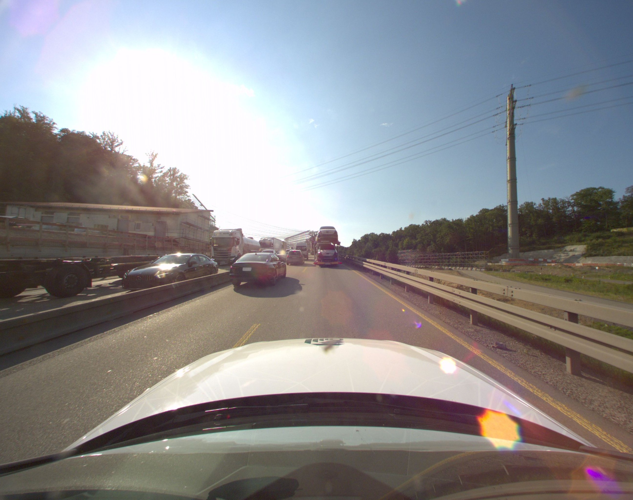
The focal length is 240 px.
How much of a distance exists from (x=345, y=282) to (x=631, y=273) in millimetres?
106722

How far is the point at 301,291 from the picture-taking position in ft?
28.8

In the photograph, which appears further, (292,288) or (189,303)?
(292,288)

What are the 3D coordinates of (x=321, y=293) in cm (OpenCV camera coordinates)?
(3, 157, 833)

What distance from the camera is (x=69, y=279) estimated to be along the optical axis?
7.99 meters

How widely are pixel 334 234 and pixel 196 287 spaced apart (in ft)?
43.5

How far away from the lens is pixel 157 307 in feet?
21.3

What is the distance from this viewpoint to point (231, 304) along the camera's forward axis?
22.3ft

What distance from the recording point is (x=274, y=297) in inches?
305

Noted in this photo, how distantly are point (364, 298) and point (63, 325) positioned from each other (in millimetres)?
6790

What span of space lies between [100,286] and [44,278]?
2.95 meters

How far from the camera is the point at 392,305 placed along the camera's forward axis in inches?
260

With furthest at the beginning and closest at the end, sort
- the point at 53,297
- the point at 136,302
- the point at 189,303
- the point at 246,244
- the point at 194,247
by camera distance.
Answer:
the point at 194,247, the point at 246,244, the point at 53,297, the point at 189,303, the point at 136,302

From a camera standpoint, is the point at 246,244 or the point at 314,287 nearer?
the point at 314,287

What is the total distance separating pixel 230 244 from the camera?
77.0ft

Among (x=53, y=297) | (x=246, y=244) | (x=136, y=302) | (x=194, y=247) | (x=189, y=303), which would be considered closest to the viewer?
(x=136, y=302)

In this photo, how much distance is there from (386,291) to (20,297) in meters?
12.5

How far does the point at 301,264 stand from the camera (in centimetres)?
2484

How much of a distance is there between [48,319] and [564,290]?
69932 mm

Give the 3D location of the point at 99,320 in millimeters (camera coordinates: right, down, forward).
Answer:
(-4661, 1496, 4975)

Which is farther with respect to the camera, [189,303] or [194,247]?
[194,247]

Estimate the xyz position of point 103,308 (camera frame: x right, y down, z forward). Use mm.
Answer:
(-4707, 1289, 5124)

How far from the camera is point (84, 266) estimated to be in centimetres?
864
